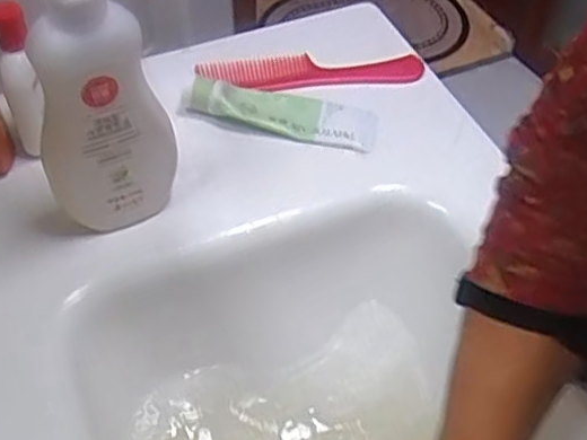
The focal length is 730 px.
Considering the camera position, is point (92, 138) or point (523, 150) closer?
point (523, 150)

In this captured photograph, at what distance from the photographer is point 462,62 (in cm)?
192.9

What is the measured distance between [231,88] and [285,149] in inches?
2.97

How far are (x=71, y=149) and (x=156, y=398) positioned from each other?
0.672 ft

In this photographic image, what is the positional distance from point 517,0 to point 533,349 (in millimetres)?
1594

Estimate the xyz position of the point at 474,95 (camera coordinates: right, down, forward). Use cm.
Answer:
(46.7, -32.2, 191.4)

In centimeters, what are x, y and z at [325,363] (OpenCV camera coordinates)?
(2.6, 11.8, 60.6)

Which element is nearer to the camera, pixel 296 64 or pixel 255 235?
pixel 255 235

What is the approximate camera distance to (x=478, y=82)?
1916mm

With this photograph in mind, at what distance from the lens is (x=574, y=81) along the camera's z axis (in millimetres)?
352

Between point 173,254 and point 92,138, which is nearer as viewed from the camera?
point 92,138

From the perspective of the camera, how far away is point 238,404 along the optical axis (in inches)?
22.56

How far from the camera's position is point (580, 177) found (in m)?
0.359

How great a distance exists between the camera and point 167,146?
0.538 metres

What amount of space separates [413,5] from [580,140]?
1772 millimetres

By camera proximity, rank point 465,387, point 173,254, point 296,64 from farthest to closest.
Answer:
point 296,64 → point 173,254 → point 465,387

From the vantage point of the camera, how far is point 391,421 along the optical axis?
22.58 inches

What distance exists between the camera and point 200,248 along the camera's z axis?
0.573m

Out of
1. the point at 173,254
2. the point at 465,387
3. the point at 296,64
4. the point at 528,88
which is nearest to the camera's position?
the point at 465,387

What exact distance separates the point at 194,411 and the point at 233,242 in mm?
135

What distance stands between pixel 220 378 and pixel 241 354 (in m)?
0.025

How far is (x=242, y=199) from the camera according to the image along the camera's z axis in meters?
0.598

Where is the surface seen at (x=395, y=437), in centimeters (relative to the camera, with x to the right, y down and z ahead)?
(7.8, 16.7, 56.7)
